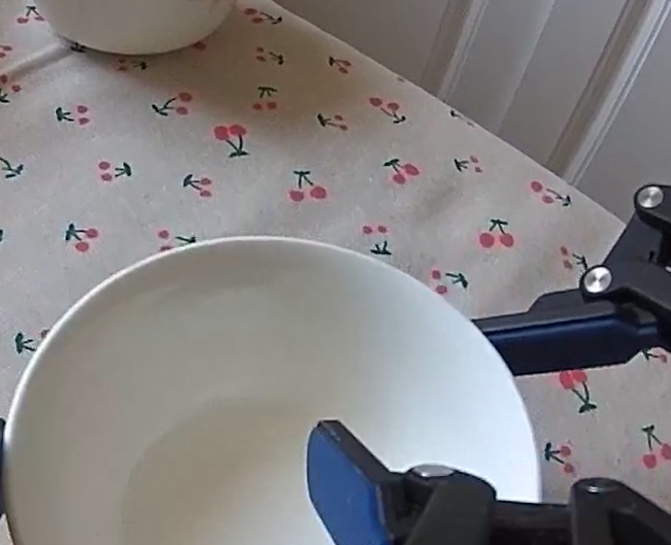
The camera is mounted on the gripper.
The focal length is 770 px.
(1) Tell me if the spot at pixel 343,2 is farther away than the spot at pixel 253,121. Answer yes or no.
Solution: Yes
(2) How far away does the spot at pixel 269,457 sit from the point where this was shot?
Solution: 17.4 cm
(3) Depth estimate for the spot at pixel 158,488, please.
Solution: 15.7 cm
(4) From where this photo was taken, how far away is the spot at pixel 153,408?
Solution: 16.4 cm
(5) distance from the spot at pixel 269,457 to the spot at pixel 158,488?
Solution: 2.8 cm
